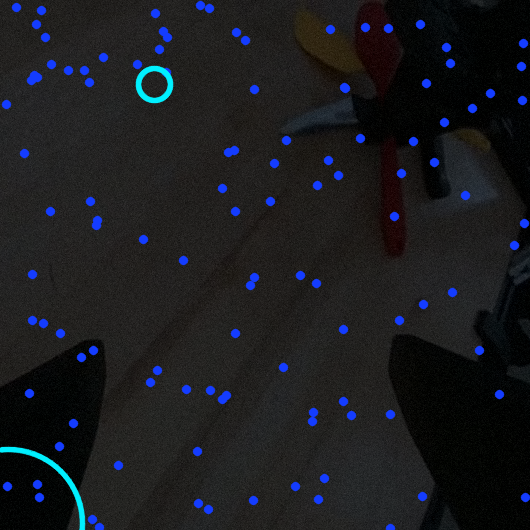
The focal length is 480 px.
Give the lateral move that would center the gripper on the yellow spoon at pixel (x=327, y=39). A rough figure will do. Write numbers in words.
three inches right
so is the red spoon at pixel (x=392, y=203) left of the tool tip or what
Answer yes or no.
no
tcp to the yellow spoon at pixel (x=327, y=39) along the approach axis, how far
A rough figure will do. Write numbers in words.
twelve inches
